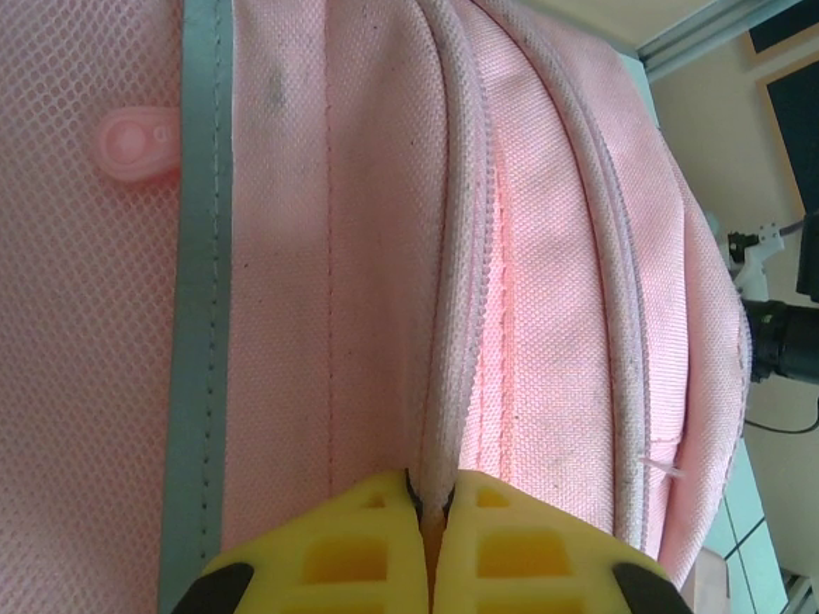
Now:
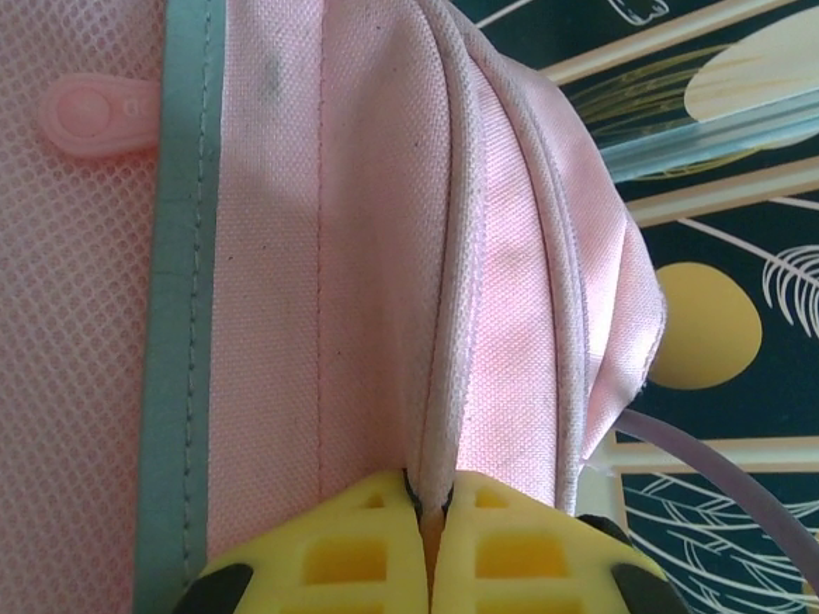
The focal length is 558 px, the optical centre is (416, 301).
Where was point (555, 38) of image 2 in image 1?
out of view
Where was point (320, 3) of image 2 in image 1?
moved
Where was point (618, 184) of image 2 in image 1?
[800, 4]
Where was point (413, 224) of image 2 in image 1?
moved
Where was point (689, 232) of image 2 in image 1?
out of view
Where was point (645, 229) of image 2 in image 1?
out of view
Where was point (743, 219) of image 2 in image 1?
out of view
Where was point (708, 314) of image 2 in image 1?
out of view
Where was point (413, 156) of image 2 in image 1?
moved
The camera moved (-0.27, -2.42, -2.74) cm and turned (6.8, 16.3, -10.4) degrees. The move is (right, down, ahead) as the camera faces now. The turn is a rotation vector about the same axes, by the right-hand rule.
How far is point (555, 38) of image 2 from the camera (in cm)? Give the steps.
Match in image 1: out of view, so can't triangulate
Depth by eye ≈ 56.3 cm
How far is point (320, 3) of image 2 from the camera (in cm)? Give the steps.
Match in image 1: it moved, so can't triangulate
Depth by eye ≈ 10.6 cm
